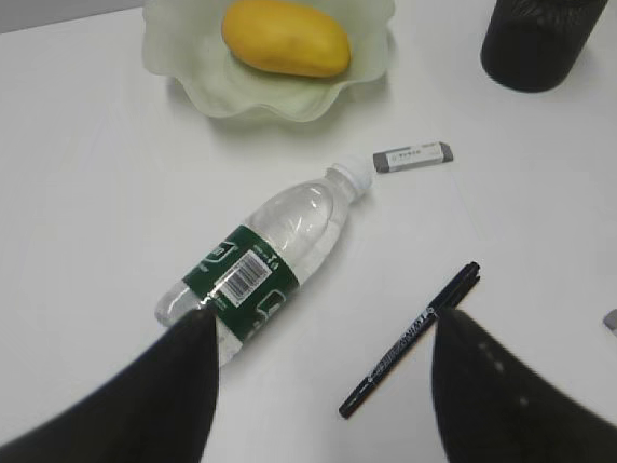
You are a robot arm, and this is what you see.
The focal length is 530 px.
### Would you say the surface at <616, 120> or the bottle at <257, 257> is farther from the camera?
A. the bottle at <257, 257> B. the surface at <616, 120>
B

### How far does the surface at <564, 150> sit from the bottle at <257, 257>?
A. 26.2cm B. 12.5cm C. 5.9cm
A

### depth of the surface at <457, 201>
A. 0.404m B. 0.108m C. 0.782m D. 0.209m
A

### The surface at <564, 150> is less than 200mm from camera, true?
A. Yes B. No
B

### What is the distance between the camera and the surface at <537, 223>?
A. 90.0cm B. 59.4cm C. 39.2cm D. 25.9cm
C

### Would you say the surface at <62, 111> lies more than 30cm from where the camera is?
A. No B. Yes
B

